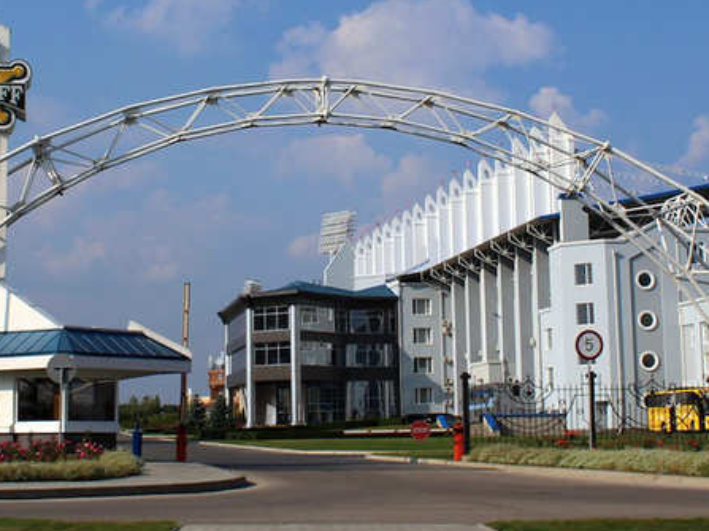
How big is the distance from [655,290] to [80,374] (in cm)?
4620

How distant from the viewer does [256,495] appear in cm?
2167

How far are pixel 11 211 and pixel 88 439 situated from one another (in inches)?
266

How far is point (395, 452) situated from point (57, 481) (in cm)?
2143

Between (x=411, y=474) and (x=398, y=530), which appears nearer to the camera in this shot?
(x=398, y=530)

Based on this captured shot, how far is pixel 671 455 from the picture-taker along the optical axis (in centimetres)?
2685

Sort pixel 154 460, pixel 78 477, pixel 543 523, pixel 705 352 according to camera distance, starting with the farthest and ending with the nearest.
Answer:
1. pixel 705 352
2. pixel 154 460
3. pixel 78 477
4. pixel 543 523

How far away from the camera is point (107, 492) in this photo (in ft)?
70.2

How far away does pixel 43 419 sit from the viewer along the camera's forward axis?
1141 inches

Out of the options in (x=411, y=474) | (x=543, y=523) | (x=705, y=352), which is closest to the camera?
(x=543, y=523)

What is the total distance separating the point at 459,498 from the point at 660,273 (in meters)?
50.3

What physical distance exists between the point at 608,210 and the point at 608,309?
1088 inches

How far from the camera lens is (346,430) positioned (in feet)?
248

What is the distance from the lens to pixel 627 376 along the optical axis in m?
66.7

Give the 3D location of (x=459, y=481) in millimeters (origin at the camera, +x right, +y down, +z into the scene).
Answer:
(2435, 5036, 25867)

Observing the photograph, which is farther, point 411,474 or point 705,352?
point 705,352

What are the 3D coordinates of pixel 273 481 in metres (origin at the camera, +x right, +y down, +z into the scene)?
(-1.97, 5.24, 26.65)

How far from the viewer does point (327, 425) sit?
7658 centimetres

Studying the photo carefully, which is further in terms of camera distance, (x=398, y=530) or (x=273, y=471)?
(x=273, y=471)

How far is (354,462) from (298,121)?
12.1m

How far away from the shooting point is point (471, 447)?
3694 centimetres

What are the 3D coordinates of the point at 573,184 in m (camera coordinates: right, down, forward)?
(7.05, -2.61, 35.92)

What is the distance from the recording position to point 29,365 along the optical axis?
27.6 metres
